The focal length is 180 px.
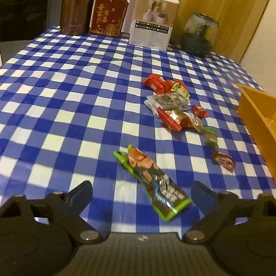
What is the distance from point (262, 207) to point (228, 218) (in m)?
0.02

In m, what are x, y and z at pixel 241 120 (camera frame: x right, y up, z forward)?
(0.246, 0.043, 0.384)

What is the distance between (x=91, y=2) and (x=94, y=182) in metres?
0.59

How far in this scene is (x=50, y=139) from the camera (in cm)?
24.2

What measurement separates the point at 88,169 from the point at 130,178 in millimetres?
55

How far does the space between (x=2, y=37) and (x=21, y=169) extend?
0.91 metres

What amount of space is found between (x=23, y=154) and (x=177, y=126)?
231 millimetres

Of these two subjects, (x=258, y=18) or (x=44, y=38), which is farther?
(x=258, y=18)

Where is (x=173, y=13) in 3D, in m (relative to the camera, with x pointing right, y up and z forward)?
(0.109, 0.395, 0.465)

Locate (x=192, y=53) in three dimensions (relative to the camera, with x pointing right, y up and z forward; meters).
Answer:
(0.203, 0.315, 0.602)

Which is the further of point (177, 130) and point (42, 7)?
point (42, 7)

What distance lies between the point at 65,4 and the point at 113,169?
57.9 cm

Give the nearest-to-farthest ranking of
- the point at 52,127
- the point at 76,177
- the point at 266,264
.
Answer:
1. the point at 266,264
2. the point at 76,177
3. the point at 52,127

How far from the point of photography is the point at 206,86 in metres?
0.46

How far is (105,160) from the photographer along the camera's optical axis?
0.24 metres

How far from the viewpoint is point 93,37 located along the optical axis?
548mm

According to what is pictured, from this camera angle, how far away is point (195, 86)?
440 millimetres

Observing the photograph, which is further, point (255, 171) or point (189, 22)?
point (189, 22)

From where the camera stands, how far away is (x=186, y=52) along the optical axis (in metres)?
0.61

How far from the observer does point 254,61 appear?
626 mm

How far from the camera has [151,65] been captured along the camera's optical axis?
47.2 centimetres

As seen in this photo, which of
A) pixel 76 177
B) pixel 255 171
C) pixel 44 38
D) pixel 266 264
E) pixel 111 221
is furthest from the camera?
pixel 44 38

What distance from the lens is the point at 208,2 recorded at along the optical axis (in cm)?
53.1
